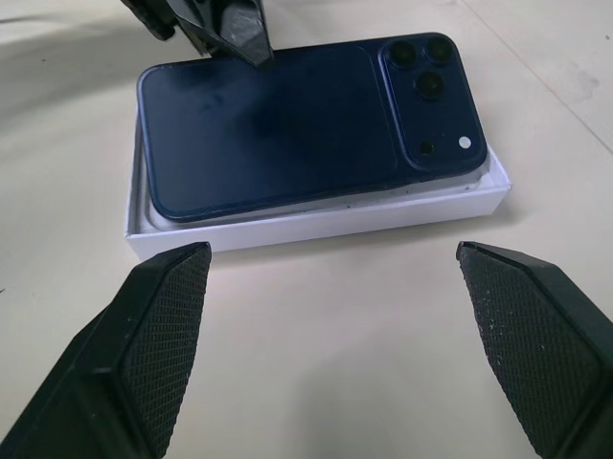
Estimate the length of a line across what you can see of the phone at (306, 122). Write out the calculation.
True span ≈ 15.8 cm
Endpoints: (144, 147), (472, 97)
Span in the image = √((472 - 144)² + (147 - 97)²) = 332 px
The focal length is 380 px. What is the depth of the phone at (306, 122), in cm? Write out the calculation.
Depth = focal length · true span / span in the image = 380 · 15.8 / 332 = 18.1 cm
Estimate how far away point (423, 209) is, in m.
0.181
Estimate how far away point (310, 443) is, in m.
0.132
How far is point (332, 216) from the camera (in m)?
0.171
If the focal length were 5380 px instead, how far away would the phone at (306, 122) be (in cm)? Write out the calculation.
Depth = focal length · true span / span in the image = 5380 · 15.8 / 332 = 256.0 cm
